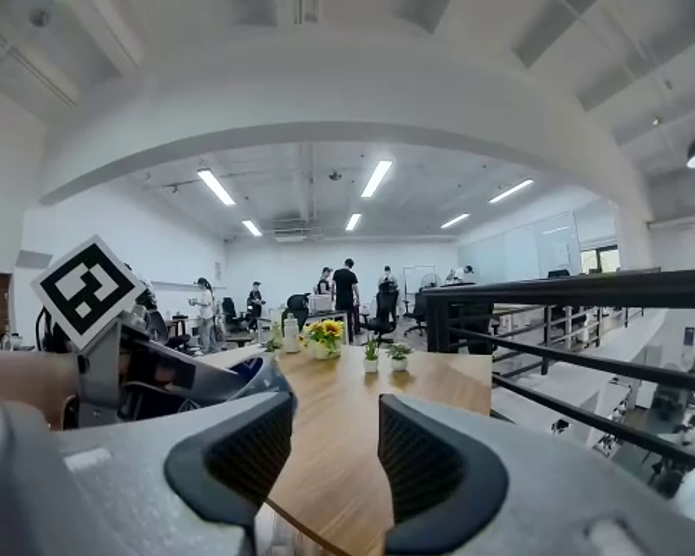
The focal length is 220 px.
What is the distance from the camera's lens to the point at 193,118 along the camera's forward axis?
1.144m

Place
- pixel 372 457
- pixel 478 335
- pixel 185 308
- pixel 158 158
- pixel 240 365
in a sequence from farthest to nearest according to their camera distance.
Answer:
1. pixel 185 308
2. pixel 158 158
3. pixel 478 335
4. pixel 372 457
5. pixel 240 365

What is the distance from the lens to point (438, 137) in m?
1.487

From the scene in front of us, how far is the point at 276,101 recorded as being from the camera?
1.231 meters

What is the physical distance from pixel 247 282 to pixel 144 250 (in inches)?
99.95

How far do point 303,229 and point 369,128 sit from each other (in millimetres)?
4246

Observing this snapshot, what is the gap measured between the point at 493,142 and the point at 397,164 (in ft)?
8.655

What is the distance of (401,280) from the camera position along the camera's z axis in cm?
560.5

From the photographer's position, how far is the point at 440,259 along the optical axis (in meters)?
5.717

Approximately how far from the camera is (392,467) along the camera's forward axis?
0.076 meters

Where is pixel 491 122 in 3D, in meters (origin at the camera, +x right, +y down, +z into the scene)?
(1.265, -1.373, 1.501)

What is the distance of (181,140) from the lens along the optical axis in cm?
113.5

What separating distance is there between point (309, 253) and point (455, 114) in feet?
14.745

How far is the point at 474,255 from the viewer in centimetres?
532.3

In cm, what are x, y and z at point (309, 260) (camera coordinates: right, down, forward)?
(-96.7, -44.4, 547.2)

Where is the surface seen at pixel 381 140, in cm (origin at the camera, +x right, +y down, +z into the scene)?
(26.1, -105.7, 151.9)

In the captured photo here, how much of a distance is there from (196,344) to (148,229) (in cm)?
254.4

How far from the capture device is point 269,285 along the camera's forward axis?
529.3 centimetres

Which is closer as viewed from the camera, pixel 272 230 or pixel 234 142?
pixel 234 142

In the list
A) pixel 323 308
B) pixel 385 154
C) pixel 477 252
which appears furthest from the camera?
pixel 477 252

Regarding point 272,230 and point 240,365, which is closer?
point 240,365

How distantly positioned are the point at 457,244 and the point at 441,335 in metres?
5.344
